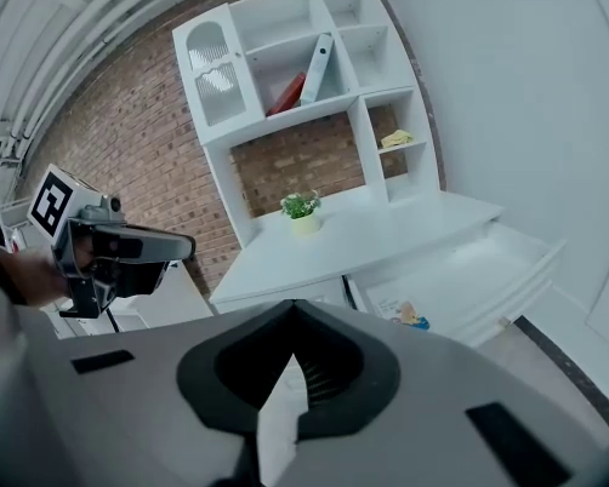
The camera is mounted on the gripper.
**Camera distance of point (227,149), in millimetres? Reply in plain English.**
Seen from the camera, point (227,149) lies at a depth of 921 millimetres.

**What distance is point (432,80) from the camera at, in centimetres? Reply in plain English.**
Along the camera's viewing axis, point (432,80) is 65.8 centimetres out.

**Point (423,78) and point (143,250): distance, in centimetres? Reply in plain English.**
Measured in 3D, the distance from point (423,78) to point (143,250) is 145.2 centimetres.

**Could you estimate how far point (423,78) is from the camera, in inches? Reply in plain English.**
The camera is separated from point (423,78) by 28.4 inches.

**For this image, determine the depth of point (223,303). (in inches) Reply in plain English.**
The range from the camera to point (223,303) is 21.1 inches.

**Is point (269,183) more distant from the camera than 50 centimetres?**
yes

